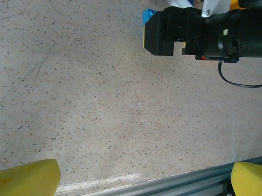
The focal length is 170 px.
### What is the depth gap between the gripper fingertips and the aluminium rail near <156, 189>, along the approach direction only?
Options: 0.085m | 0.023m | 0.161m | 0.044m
0.161m

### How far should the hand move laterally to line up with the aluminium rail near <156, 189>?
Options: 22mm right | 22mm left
22mm right

